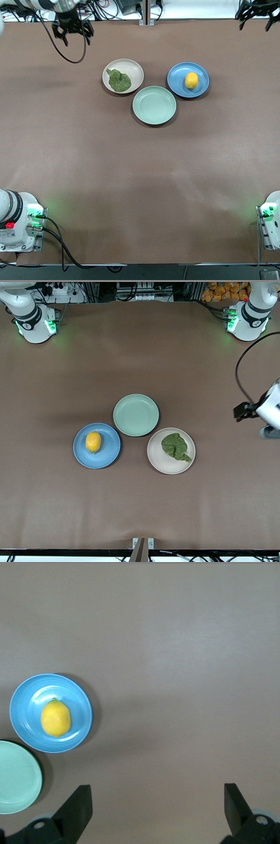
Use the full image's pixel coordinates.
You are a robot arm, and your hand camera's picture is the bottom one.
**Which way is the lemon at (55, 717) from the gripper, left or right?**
Left.

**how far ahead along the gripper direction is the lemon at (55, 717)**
351 mm.

